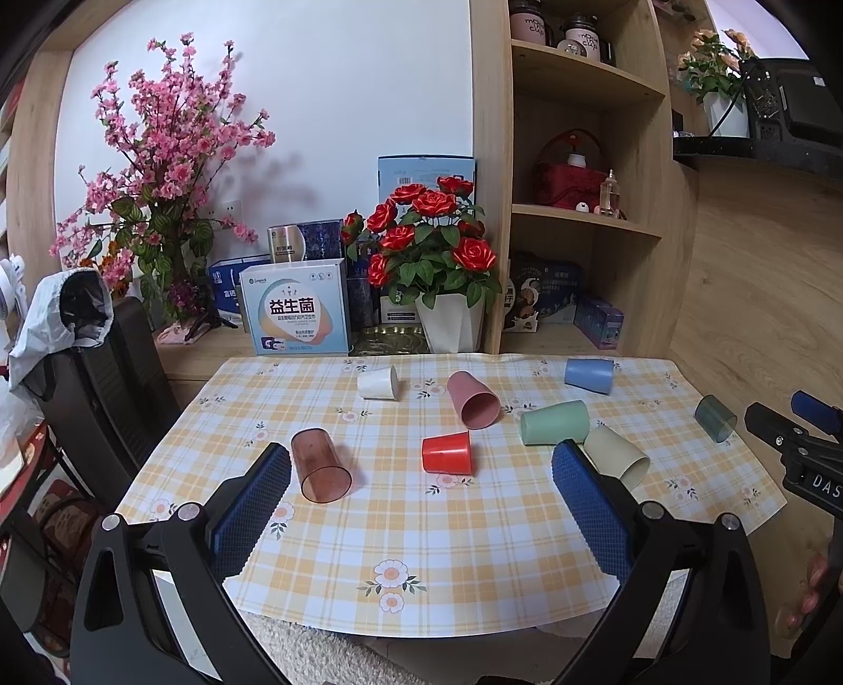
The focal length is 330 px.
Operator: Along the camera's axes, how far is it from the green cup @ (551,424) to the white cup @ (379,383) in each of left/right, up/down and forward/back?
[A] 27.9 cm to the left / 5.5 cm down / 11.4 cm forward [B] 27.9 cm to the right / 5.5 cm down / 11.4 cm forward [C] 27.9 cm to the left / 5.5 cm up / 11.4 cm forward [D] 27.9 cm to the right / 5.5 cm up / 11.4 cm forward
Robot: [C]
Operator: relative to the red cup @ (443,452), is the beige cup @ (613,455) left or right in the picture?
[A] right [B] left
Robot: [A]
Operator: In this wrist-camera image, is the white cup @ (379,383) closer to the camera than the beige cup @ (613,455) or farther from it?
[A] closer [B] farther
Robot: [B]
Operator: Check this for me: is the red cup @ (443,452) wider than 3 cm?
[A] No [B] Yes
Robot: [B]
